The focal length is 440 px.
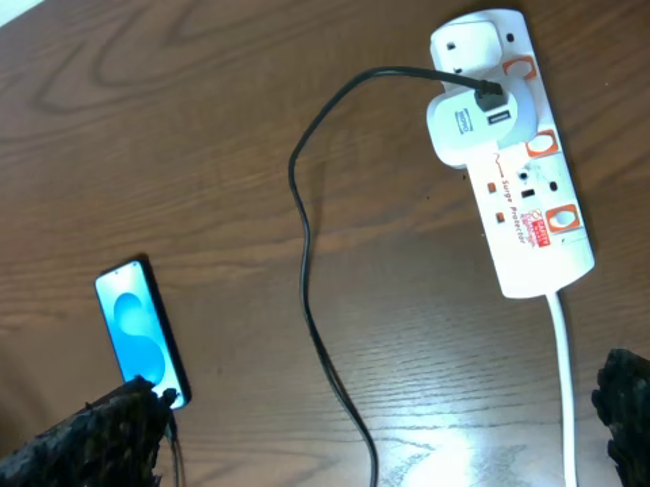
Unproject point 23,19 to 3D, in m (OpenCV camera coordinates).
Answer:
(-0.343, -0.256, 0.527)

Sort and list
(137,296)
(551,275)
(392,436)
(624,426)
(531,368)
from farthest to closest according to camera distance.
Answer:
(137,296)
(392,436)
(531,368)
(551,275)
(624,426)

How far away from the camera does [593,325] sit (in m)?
0.305

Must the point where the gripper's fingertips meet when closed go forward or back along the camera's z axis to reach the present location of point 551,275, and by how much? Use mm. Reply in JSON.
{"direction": "forward", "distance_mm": 196}

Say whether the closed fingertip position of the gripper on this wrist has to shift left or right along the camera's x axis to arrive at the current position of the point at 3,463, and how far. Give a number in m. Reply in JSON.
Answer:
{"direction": "left", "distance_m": 0.052}

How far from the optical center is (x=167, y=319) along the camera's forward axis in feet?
1.525

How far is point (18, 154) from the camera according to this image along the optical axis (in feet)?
1.783

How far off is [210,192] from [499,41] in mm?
286

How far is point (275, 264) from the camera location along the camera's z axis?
16.17 inches

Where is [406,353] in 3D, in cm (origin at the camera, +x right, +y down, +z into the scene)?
(6.9, 9.2, 36.4)

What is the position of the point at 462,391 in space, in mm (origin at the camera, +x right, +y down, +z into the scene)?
(111, 120, 346)

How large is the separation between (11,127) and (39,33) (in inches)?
4.54

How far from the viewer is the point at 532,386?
12.75 inches

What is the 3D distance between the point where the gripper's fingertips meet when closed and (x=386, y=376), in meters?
0.292

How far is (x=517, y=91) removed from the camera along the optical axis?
26.6 cm

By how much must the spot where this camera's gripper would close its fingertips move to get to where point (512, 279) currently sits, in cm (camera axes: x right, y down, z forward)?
(12.6, -0.9, 20.8)

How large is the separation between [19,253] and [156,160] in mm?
233

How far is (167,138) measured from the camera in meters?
0.454

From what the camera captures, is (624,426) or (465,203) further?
(465,203)

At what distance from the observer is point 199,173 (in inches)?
17.33

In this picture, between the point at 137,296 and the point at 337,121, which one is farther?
the point at 137,296

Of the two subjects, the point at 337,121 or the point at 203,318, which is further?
the point at 203,318

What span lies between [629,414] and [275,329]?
35.9 cm

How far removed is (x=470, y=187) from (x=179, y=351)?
32.9cm

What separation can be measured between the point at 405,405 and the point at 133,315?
29.3 centimetres

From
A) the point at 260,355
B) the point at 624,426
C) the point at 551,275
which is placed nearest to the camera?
the point at 624,426

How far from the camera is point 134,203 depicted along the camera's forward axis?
47.5 cm
